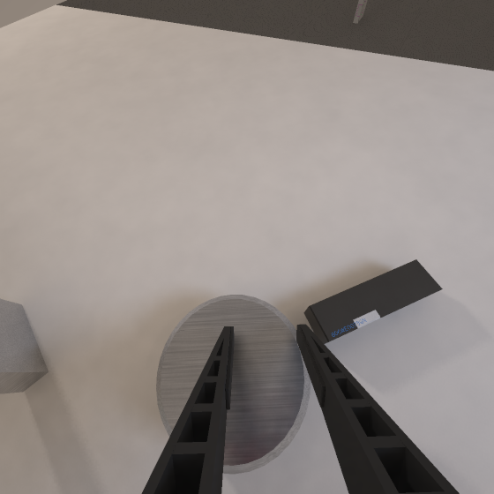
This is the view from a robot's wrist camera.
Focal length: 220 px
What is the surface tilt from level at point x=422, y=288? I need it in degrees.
0
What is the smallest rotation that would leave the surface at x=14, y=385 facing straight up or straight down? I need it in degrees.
90
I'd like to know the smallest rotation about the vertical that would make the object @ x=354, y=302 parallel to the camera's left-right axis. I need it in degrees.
22
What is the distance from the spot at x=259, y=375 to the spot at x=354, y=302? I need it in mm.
77
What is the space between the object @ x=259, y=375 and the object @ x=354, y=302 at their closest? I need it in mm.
16
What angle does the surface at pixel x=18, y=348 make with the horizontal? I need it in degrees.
90
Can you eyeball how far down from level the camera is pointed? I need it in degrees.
61
